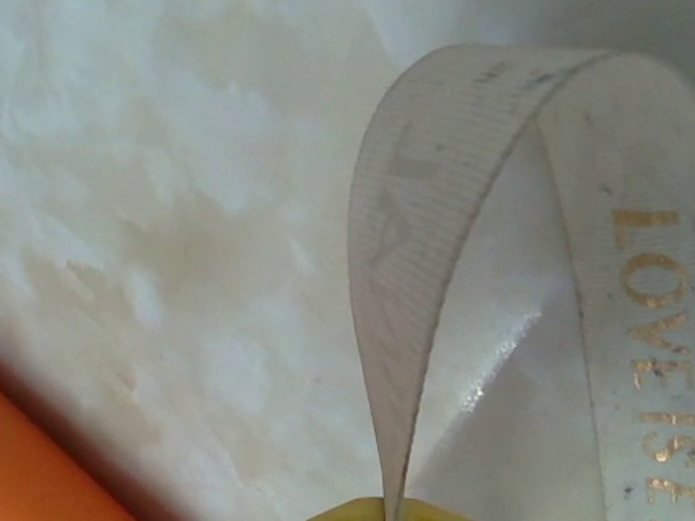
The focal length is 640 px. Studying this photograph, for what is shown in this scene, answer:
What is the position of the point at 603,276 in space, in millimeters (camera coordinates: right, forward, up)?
(42, 102, -3)

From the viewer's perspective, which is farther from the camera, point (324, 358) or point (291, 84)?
point (324, 358)

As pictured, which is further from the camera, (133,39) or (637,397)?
(133,39)

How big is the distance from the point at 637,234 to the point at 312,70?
61 millimetres

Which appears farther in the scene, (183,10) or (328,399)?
(328,399)

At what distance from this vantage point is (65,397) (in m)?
0.208

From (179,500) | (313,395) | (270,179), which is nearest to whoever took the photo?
(270,179)

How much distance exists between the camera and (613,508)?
0.396ft

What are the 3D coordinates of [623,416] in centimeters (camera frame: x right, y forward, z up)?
(5.0, 11.1, -2.8)

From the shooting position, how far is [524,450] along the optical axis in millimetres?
126

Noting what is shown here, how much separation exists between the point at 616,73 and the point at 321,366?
0.286ft

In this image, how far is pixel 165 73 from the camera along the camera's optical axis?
0.130 meters

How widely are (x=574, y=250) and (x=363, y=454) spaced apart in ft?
0.246

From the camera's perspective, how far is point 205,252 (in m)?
0.146

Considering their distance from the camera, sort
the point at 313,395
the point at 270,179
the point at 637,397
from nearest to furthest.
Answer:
the point at 637,397 → the point at 270,179 → the point at 313,395

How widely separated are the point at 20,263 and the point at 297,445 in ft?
0.319

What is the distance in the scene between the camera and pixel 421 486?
0.145m

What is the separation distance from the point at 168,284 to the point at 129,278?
0.013 metres

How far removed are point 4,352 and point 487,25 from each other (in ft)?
0.634

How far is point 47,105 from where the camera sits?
0.495 ft

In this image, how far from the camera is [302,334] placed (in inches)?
5.61

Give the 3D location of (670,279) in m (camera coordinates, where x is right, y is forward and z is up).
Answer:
(0.050, 0.096, -0.003)

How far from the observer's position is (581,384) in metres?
0.113
